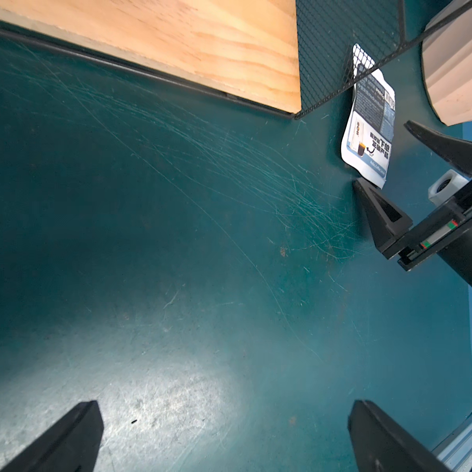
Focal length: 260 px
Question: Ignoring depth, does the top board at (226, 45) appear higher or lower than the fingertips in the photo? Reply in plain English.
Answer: The top board at (226, 45) is higher in the photo.

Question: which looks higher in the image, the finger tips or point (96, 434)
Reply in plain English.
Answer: The finger tips are higher in the image.

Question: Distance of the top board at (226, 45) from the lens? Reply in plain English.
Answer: The camera is separated from the top board at (226, 45) by 18.6 cm.

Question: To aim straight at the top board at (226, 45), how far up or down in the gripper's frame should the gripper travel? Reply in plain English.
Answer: In the gripper's frame, the top board at (226, 45)'s up/down displacement from the approach line is 12.4 cm up.

